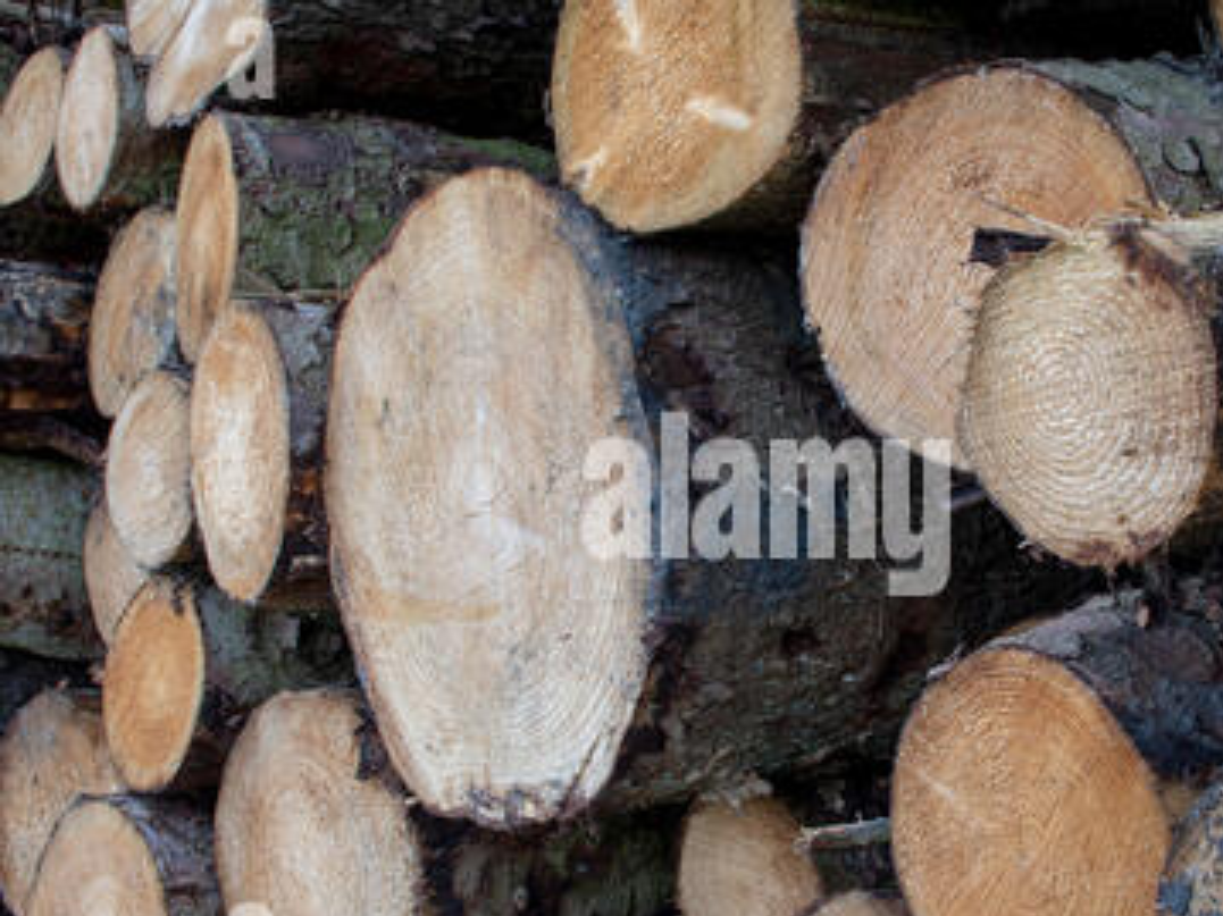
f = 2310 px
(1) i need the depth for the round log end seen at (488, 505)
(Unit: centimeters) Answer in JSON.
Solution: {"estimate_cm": 167.9}
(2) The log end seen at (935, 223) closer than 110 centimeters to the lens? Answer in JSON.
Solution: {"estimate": false}
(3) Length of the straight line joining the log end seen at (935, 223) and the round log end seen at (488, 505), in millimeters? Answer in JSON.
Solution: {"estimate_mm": 396}
